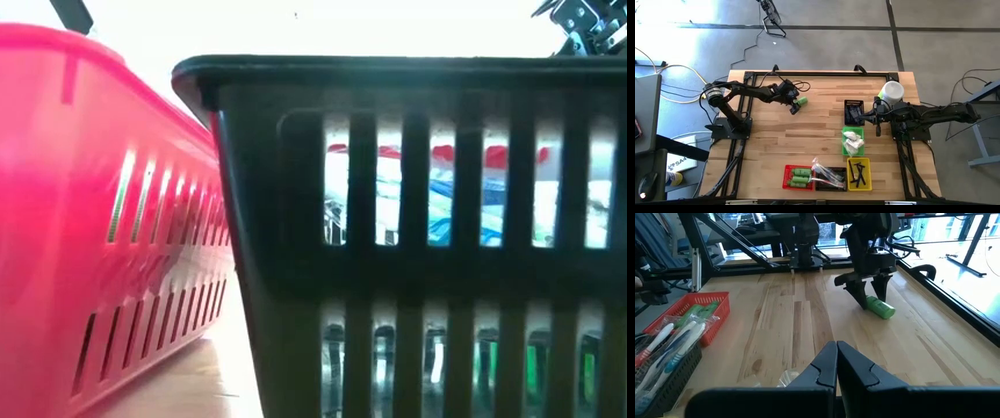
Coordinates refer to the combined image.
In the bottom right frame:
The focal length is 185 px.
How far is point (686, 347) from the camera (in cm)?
30.6
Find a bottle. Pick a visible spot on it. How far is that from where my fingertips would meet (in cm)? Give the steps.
Where the fingertips would meet: pixel (838, 346), depth: about 10.9 cm
Bottle: pixel (880, 307), depth: about 45.0 cm
Ahead = object depth - fingertip depth = 45.0 - 10.9 = 34.1 cm
Right of the fingertips: about 13.4 cm
Down from the fingertips: about -3.8 cm
Distance = sqrt(ahead^2 + right^2 + down^2) = sqrt(34.1^2 + 13.4^2 + (-3.8)^2) = 36.8 cm
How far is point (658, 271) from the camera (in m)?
0.69
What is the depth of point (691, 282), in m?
0.61
